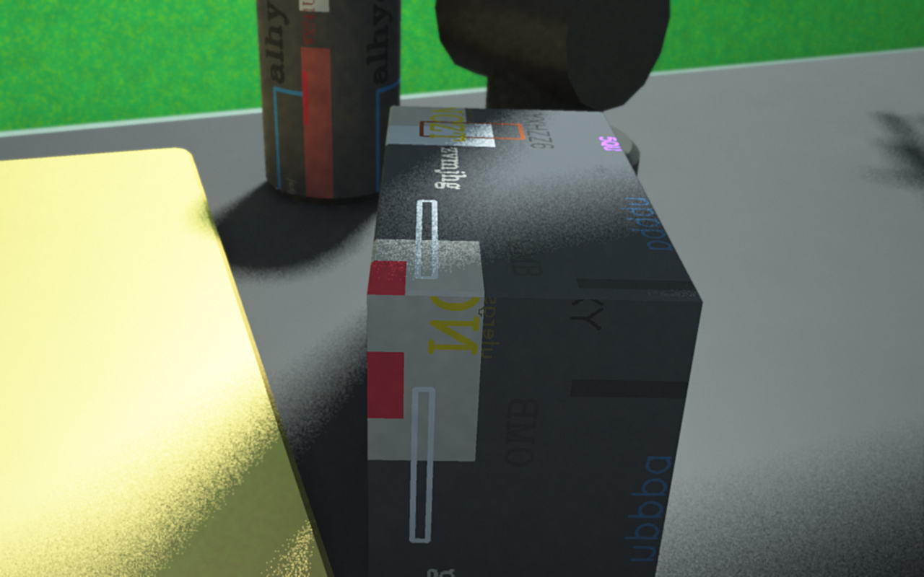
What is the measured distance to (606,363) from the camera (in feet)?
0.688

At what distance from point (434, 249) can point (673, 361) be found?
0.058m

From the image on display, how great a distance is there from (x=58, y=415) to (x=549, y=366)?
0.151 meters

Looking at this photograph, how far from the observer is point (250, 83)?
347.4 cm

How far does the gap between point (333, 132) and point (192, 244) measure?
3.41 inches

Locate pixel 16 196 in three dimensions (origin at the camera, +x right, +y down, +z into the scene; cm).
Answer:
(-19.1, -3.9, 41.7)

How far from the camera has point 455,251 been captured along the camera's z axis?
0.219m

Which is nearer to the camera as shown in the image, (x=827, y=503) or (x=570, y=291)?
(x=570, y=291)

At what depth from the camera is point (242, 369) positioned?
0.302m

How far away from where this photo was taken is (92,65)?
3223mm

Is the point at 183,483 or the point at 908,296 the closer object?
the point at 183,483

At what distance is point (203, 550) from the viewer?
0.757 ft

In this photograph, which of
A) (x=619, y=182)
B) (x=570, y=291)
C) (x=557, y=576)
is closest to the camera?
(x=570, y=291)

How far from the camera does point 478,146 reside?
283 millimetres

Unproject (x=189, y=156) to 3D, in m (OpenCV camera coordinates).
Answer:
(-0.132, -0.064, 0.469)

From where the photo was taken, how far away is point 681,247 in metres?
0.426

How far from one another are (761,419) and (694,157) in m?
0.252

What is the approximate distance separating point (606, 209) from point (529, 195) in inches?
0.80

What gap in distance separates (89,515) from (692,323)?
0.153 m

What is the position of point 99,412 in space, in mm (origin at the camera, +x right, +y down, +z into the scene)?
(-104, 36, 279)

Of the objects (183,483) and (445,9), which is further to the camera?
(445,9)

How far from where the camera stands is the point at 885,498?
0.277 m

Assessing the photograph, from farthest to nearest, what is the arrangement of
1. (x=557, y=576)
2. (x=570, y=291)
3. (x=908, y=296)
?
(x=908, y=296), (x=557, y=576), (x=570, y=291)
